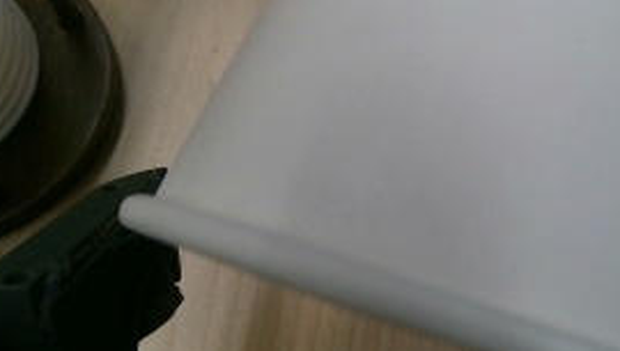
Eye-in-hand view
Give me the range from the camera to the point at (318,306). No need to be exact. 16 centimeters
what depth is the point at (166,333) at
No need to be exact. 16 centimeters
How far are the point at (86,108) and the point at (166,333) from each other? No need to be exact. 8 centimeters
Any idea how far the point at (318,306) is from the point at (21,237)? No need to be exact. 9 centimeters
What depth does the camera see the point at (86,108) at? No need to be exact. 17 centimeters
